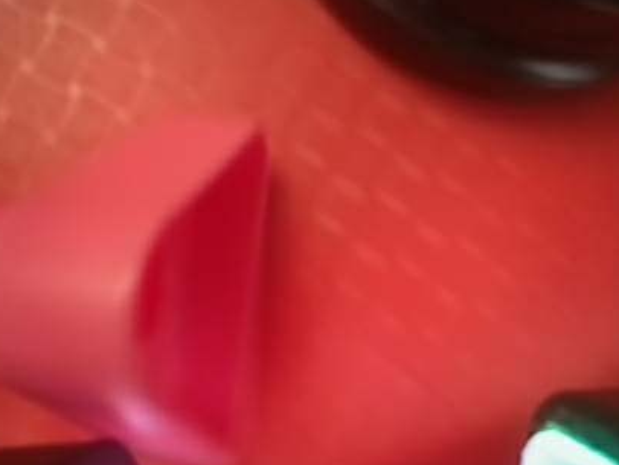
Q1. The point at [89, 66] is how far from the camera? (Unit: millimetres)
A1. It's about 86 millimetres away.

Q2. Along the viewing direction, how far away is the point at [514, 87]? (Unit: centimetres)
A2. About 9.4 centimetres from the camera.

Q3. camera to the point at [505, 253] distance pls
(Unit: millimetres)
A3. 91 millimetres from the camera.

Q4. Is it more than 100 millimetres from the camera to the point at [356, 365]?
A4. no

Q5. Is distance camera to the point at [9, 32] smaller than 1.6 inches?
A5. no

